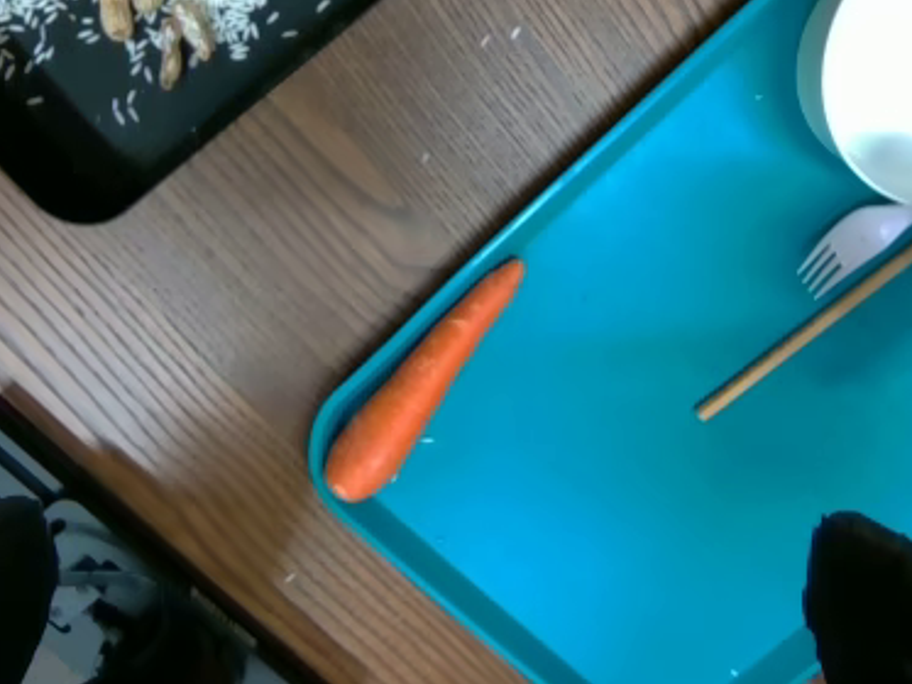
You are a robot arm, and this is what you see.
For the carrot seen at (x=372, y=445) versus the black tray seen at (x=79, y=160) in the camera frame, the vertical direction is down.
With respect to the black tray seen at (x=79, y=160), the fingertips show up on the right side of the frame.
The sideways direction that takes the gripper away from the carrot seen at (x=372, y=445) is right.
